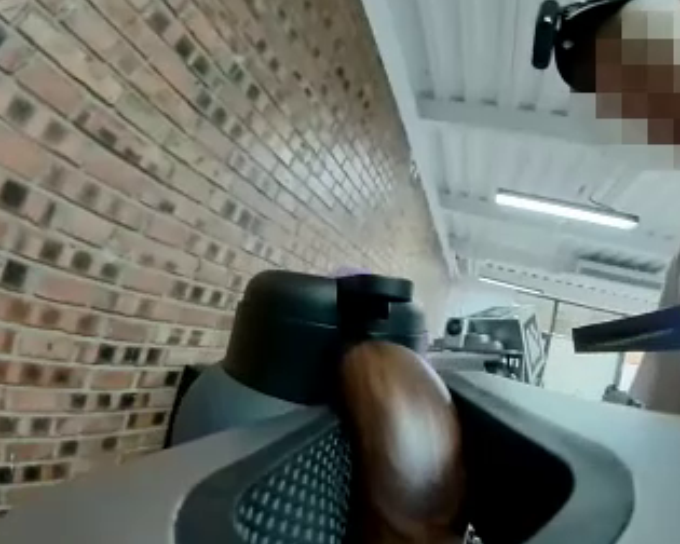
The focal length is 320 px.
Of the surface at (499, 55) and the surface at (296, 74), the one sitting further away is the surface at (499, 55).
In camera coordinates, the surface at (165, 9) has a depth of 51 cm.
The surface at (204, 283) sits 89 cm from the camera.
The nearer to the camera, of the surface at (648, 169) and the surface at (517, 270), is the surface at (648, 169).
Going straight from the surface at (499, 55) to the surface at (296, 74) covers 141 cm.
